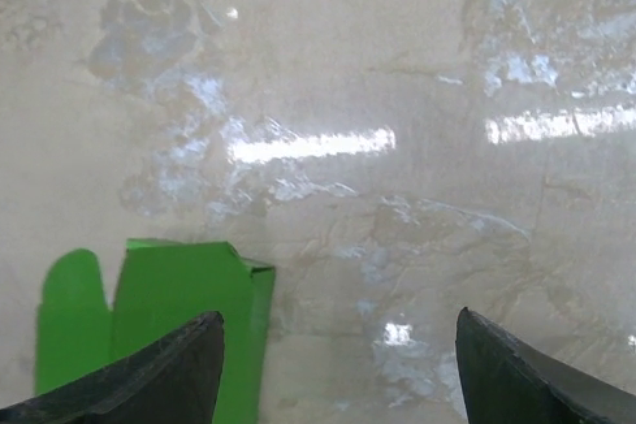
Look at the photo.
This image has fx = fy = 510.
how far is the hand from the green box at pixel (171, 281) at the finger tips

8.9 centimetres

